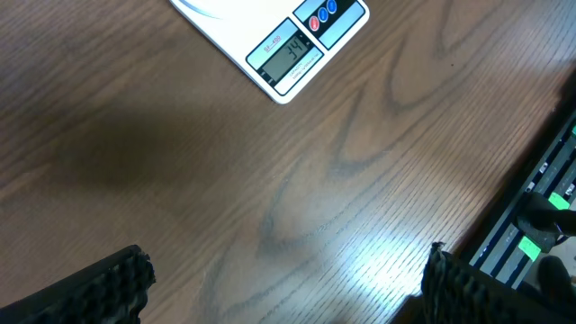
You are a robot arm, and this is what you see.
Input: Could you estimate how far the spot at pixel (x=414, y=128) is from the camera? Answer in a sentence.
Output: The z-distance from the camera to the spot at pixel (x=414, y=128) is 335 millimeters.
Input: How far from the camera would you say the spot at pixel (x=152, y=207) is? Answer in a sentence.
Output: The picture puts the spot at pixel (x=152, y=207) at a depth of 289 millimeters.
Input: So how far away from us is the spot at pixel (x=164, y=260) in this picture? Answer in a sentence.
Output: The distance from the camera to the spot at pixel (x=164, y=260) is 286 millimeters.
